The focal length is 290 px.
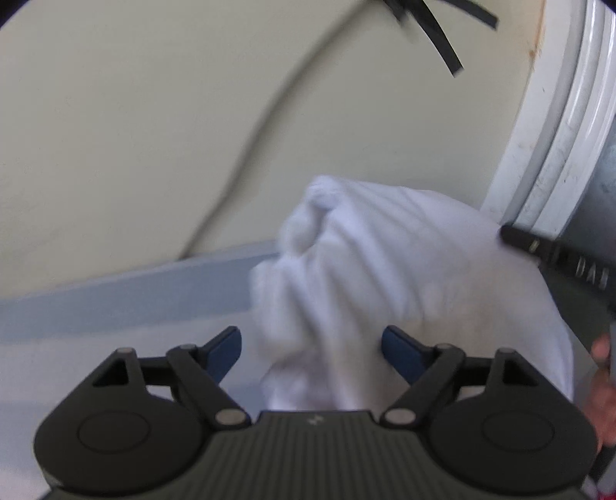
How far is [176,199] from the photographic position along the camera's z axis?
0.787 feet

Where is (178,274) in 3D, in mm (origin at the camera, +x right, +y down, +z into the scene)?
(-107, 10, 215)

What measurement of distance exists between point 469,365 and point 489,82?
0.361 m

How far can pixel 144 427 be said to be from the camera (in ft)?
0.162

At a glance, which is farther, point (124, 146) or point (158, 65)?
point (124, 146)

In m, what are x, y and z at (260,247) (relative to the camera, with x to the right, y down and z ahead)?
(-0.046, -0.012, 0.255)

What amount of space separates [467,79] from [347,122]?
0.560 ft

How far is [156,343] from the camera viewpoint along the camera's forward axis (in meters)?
0.167

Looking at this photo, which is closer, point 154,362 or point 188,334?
point 154,362

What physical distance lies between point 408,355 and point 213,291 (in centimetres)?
14.7

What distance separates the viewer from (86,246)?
224mm

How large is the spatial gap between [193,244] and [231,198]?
0.205 ft

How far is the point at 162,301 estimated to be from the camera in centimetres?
19.3

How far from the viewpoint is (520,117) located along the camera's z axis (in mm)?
278

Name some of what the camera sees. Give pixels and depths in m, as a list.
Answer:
- cream wall [154,115]: 0.183 m
- striped bed [116,300]: 0.187 m

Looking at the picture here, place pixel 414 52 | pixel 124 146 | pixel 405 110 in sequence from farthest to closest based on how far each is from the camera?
pixel 405 110 → pixel 414 52 → pixel 124 146

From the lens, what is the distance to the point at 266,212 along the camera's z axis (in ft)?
0.951

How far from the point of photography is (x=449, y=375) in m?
0.075
